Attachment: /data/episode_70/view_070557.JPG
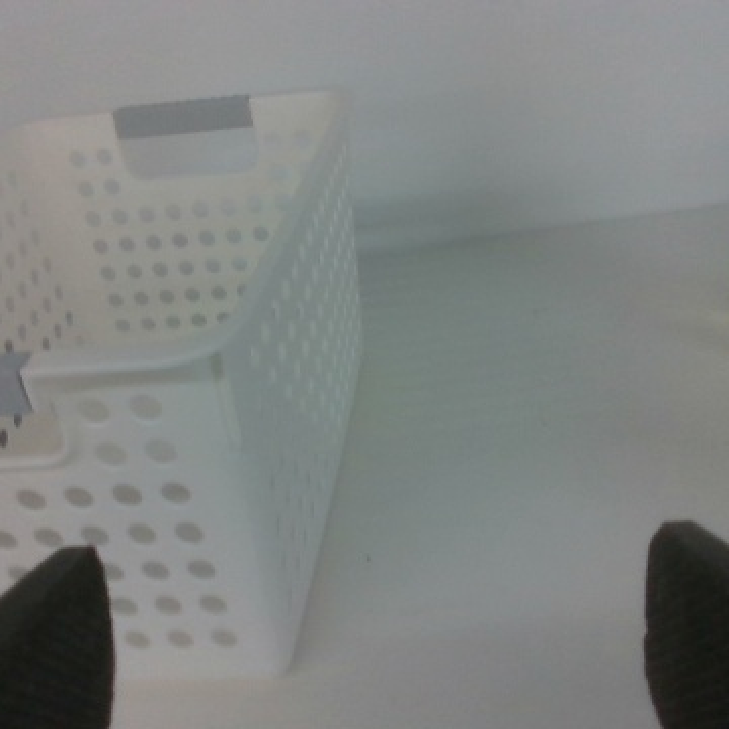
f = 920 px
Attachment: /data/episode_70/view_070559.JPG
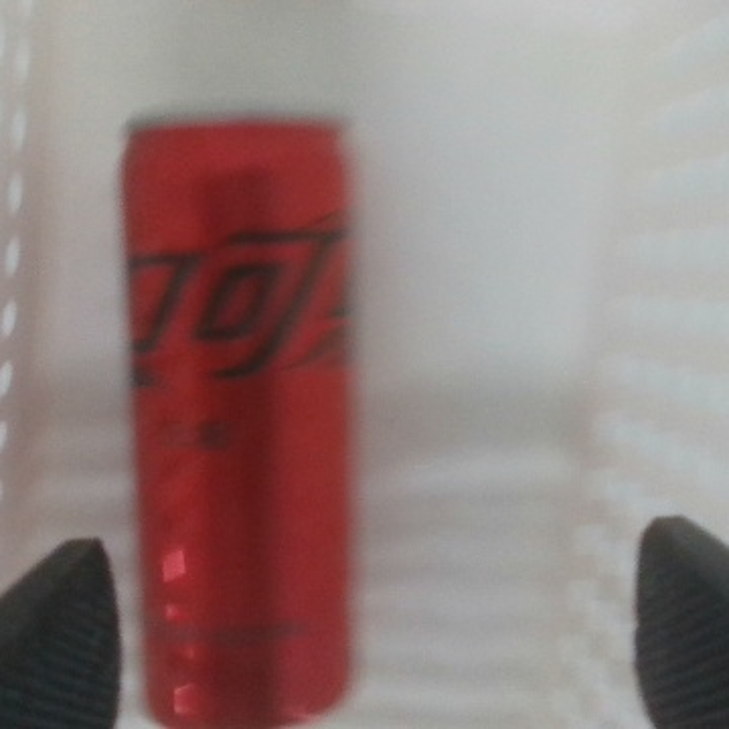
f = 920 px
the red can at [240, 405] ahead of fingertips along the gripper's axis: 3.1 inches
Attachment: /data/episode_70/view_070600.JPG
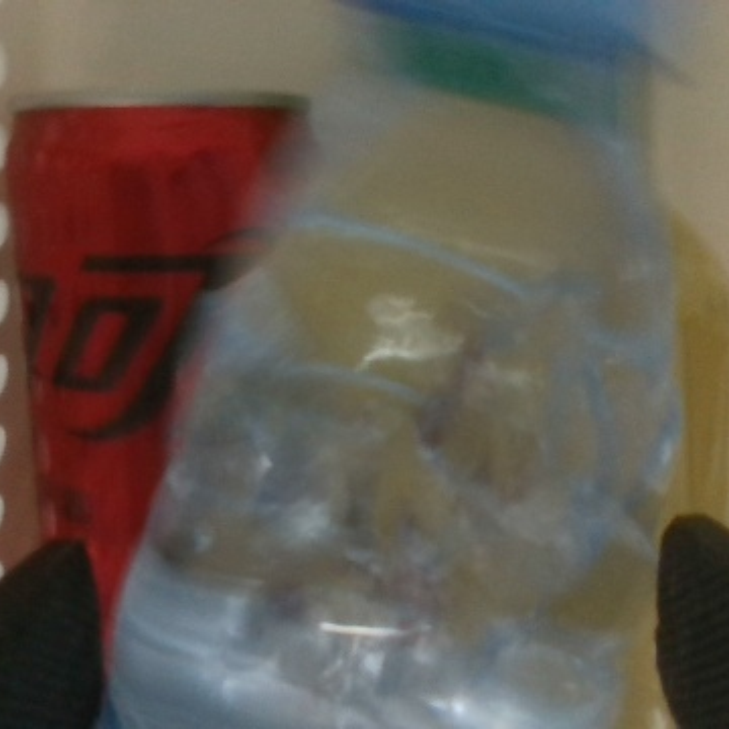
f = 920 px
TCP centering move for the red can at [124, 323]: 1.7 inches to the left / 0.9 inches up
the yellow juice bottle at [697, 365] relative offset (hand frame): 2.7 inches to the right / 0.0 inches up / 3.3 inches forward
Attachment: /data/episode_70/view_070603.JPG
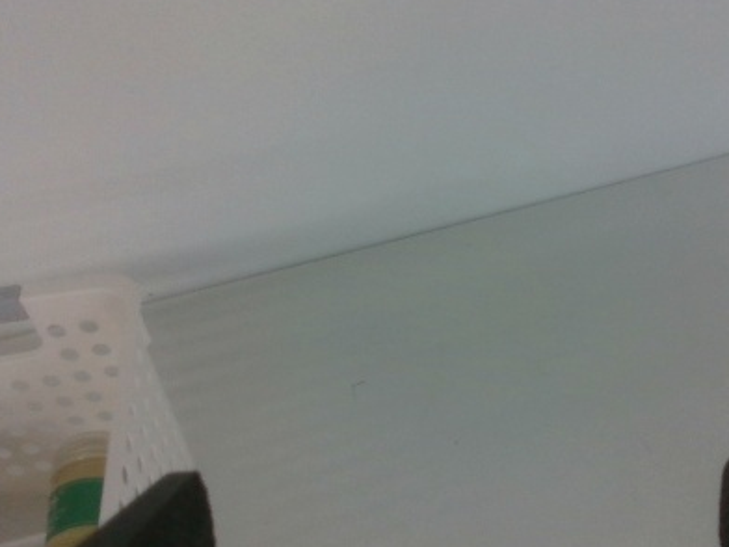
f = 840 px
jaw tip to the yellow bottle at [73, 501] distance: 14.7 inches
